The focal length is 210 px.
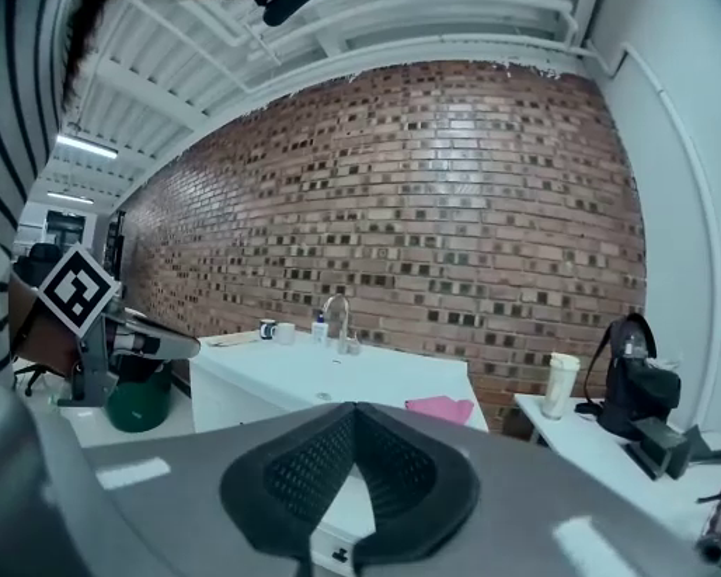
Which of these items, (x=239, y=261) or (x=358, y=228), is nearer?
(x=358, y=228)

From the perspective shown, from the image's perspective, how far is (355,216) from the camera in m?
0.987

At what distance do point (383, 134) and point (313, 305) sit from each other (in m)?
0.955

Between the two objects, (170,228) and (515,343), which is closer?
(515,343)

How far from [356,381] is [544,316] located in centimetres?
77.9

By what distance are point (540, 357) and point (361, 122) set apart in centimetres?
143.5

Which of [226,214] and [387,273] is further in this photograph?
[226,214]

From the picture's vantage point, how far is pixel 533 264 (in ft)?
2.369

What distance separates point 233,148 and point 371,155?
1219mm

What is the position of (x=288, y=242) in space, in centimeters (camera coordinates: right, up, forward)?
(-39.2, 25.4, 110.9)

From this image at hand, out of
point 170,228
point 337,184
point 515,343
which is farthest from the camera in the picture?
point 170,228

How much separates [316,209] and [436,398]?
99.6 cm

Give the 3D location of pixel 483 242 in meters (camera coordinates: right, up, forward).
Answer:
(0.504, 0.194, 0.797)

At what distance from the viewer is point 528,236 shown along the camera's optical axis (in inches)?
28.92

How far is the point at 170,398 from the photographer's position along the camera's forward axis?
124.7 centimetres

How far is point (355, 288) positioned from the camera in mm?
966

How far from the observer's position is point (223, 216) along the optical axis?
1.327 metres

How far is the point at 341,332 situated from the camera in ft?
2.928

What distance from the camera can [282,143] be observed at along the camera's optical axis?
3.911 feet

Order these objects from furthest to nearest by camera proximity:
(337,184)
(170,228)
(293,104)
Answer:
(170,228)
(293,104)
(337,184)

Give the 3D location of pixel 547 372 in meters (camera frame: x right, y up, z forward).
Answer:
(0.773, -0.339, 0.668)

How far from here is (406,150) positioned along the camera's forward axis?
925 mm

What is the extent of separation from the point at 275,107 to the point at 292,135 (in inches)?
17.33
